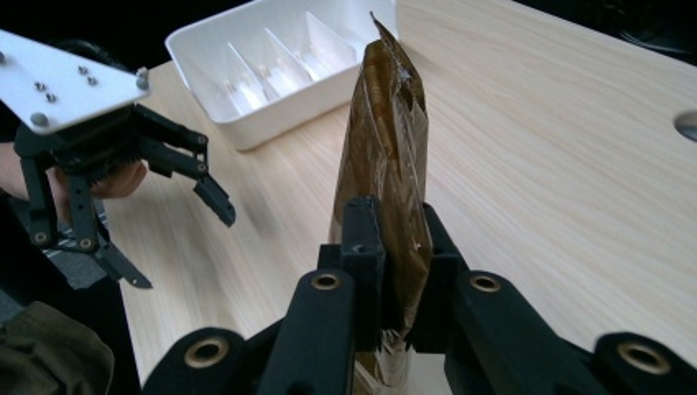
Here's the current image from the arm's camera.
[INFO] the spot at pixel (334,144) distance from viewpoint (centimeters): 38.6
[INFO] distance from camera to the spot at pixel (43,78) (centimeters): 19.0
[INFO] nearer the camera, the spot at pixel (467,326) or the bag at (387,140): spot at pixel (467,326)
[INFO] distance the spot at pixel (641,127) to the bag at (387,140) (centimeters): 37.7
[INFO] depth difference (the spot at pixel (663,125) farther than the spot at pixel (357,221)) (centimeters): 24.7
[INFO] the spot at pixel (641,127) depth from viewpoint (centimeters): 33.9
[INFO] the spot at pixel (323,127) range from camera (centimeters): 40.6
